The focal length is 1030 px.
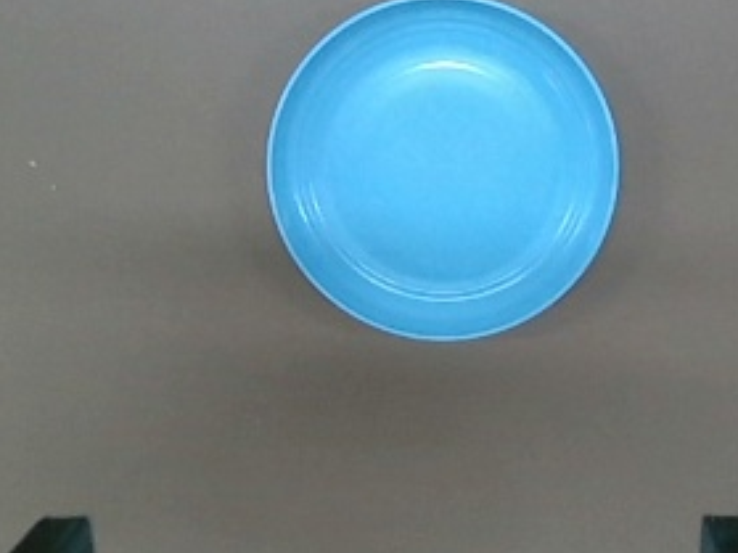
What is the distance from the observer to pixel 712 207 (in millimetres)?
591

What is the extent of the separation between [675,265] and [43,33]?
1.290 feet

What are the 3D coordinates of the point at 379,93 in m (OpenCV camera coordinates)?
(0.007, -0.106, 0.585)

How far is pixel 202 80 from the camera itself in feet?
1.952

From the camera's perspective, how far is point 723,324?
1.997 feet

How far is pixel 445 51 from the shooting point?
575 mm

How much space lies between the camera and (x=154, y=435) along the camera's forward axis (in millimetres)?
653

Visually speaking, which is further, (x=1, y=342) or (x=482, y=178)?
(x=1, y=342)

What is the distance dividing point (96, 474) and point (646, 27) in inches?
16.83

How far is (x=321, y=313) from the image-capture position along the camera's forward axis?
62.6cm

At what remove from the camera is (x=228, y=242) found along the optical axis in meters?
0.619

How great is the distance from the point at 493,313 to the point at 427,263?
0.049 m

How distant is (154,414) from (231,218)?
13.1cm

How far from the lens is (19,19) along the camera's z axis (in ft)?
1.946

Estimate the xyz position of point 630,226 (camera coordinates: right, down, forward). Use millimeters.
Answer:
(155, -30, 598)

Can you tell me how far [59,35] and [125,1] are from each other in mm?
44

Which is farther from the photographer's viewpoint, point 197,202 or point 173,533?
point 173,533

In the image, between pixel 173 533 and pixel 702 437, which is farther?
pixel 173 533

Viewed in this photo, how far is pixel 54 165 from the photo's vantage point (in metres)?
0.614

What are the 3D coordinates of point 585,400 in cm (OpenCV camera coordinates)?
(13.3, 7.5, 62.7)

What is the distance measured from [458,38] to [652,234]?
0.163 metres
